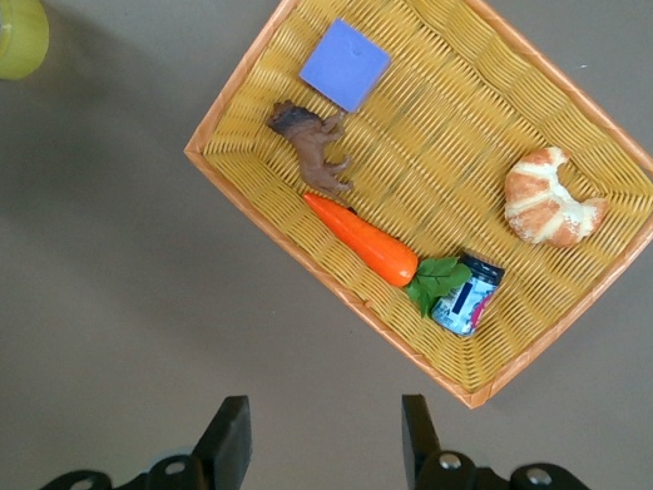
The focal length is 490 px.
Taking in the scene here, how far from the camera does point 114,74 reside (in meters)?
0.55

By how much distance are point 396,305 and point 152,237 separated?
0.956 ft

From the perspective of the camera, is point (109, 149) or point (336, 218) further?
point (109, 149)

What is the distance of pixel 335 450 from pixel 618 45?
0.53 meters

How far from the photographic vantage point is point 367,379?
21.90 inches

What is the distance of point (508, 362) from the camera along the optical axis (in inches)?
18.52

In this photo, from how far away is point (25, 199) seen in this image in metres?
0.59

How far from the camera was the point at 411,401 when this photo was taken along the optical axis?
0.15 m

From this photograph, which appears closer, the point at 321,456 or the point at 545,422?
the point at 545,422

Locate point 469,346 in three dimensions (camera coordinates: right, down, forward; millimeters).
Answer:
(154, 110, 515)

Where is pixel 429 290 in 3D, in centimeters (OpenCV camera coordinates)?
(10.5, 4.6, 48.7)

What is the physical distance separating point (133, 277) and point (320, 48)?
1.130ft

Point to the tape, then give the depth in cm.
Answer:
(3, 24), 51.7 cm

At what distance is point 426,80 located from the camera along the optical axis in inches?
18.90

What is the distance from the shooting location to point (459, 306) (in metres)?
0.47

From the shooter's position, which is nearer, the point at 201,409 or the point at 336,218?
the point at 336,218

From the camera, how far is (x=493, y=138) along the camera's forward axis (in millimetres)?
480

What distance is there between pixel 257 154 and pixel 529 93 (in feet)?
0.92
